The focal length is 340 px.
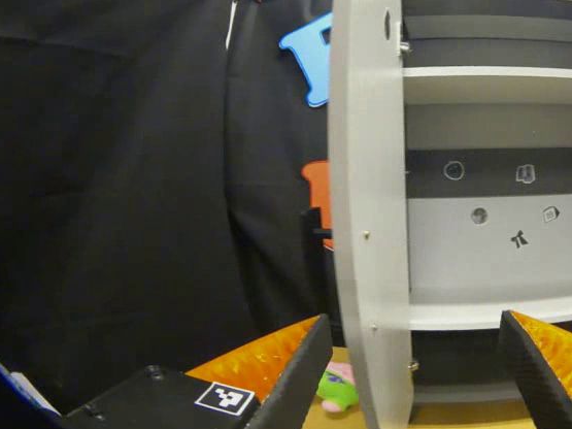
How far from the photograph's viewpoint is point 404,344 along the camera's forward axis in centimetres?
42.6

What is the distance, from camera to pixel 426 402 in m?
0.597

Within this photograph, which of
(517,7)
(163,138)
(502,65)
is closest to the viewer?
(517,7)

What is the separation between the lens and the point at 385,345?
1.030 feet

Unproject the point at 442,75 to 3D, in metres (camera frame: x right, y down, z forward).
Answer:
(0.206, -0.221, 0.382)

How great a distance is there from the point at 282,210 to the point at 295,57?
55.0 cm

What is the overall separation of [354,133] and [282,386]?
0.186m

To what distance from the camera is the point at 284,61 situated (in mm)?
969

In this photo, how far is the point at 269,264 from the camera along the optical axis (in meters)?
1.072

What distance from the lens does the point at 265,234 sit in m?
1.057

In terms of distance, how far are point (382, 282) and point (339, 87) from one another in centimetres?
21.0

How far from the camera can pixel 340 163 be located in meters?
0.217

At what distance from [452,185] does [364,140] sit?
1.695ft

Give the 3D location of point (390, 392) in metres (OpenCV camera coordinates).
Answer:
(0.095, 0.240, 0.326)

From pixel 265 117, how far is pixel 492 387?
3.438 feet

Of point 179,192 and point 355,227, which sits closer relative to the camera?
point 355,227

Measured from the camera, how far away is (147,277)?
2.761 ft

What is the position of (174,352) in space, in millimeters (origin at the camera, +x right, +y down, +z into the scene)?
(-373, 451, 875)

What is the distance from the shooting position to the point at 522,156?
22.71 inches

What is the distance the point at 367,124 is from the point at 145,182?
2.429 ft

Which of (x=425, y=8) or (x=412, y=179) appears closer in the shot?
(x=425, y=8)

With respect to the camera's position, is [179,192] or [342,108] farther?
[179,192]

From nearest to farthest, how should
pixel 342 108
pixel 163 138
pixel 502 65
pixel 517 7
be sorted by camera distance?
1. pixel 342 108
2. pixel 517 7
3. pixel 502 65
4. pixel 163 138
